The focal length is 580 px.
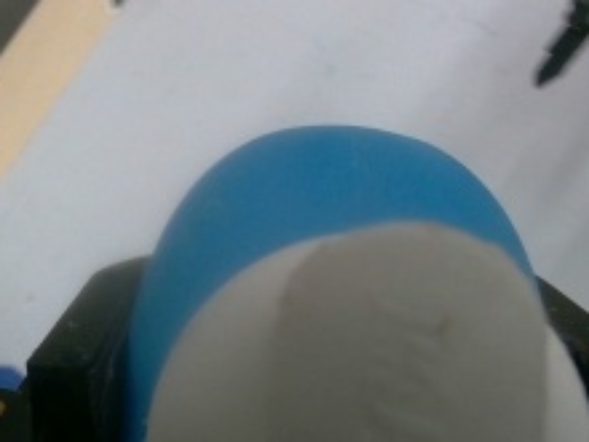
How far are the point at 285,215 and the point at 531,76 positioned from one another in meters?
0.476

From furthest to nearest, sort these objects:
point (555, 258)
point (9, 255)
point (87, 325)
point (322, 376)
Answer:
point (9, 255) > point (555, 258) > point (87, 325) > point (322, 376)

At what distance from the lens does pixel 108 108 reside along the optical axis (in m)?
0.514

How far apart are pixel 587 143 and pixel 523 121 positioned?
51mm

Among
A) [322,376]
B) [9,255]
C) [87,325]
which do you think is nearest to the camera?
[322,376]

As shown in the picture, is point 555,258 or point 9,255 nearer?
point 555,258

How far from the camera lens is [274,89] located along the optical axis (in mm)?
506

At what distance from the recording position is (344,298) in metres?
0.060

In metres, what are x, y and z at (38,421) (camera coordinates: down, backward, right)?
(0.025, -0.068, -0.032)

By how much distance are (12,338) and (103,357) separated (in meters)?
0.463

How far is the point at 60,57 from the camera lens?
545 mm

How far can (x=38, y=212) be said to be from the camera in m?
0.498

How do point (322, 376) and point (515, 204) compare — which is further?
point (515, 204)

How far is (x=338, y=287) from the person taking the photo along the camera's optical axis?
6.1 centimetres

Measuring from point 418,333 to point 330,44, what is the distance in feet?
1.575

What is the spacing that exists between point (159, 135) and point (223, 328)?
1.525ft

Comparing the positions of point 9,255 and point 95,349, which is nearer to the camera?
point 95,349

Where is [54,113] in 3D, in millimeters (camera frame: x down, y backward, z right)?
(-97, -517, -217)

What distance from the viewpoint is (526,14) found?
0.503 meters

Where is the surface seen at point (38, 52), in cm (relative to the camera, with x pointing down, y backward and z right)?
(-16.1, -54.9, -24.5)

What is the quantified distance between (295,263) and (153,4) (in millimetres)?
529

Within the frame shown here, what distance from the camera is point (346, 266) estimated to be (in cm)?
6.2

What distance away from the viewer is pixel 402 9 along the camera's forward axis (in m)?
0.513
